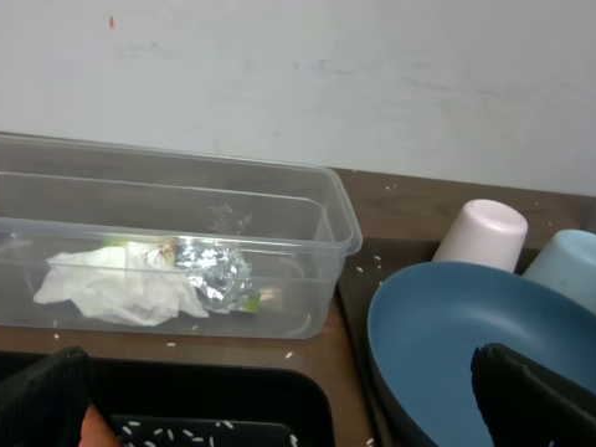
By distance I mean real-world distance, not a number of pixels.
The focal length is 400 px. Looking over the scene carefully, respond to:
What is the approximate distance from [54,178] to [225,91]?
27.3 centimetres

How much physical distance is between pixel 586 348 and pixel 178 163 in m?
0.360

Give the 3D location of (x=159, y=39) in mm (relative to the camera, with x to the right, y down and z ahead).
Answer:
(-177, -235, 506)

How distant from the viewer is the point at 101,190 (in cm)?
35.3

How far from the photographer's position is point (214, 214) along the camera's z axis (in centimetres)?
37.1

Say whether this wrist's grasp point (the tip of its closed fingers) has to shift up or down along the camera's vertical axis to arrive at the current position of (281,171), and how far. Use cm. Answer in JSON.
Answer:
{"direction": "up", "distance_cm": 7.9}

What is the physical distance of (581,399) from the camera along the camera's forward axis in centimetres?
6.8

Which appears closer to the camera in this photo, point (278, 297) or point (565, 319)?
point (278, 297)

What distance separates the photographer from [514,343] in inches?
13.22

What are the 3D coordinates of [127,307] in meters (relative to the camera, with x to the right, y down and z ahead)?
(-0.120, 0.059, 0.278)

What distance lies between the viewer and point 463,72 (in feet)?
1.834

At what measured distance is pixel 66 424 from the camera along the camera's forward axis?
0.272 ft

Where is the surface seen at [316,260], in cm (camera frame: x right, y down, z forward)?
(1.2, 2.4, 26.9)

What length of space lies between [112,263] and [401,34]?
1.509 ft

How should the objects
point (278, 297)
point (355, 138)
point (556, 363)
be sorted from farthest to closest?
point (355, 138) > point (556, 363) > point (278, 297)

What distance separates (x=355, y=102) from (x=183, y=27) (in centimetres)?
24.8

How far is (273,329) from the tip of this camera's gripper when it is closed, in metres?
0.218

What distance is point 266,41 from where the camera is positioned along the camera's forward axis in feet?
1.698

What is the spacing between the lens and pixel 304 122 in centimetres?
58.0

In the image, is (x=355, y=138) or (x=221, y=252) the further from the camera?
(x=355, y=138)

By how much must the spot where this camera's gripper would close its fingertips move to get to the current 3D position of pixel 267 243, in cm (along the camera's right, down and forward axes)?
(-1.5, -2.1, 16.0)

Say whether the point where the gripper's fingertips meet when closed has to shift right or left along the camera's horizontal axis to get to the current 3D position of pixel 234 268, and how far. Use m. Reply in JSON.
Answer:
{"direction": "left", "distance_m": 0.038}

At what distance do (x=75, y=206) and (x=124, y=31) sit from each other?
26.8 centimetres

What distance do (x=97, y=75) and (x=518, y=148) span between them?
61.8cm

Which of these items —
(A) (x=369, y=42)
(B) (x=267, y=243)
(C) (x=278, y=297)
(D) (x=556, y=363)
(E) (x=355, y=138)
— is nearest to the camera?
(B) (x=267, y=243)

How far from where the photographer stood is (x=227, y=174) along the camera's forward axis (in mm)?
355

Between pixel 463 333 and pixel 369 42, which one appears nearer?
pixel 463 333
